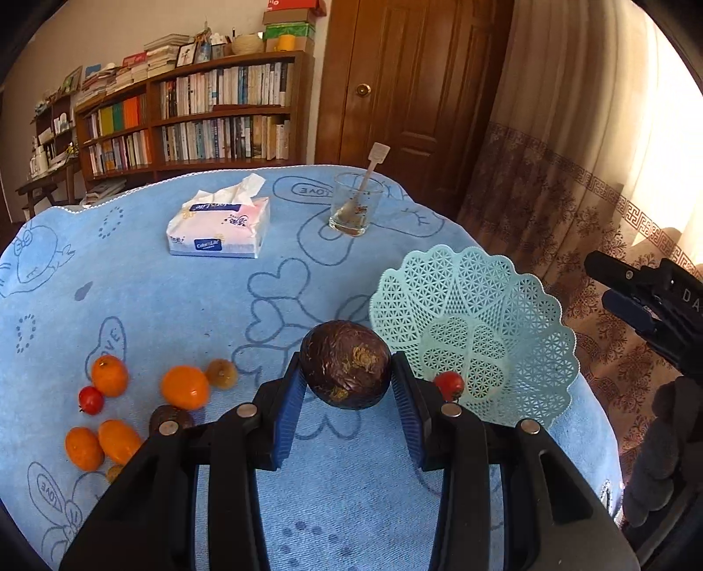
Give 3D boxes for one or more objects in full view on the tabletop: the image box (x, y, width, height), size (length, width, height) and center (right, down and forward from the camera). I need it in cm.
1. orange fruit: [161, 365, 49, 45]; [3.9, 3.0, 2.8]; [-13.1, 8.4, 17.6] cm
2. small brown fruit: [205, 359, 33, 31]; [2.7, 2.0, 1.9]; [-10.5, 7.5, 19.6] cm

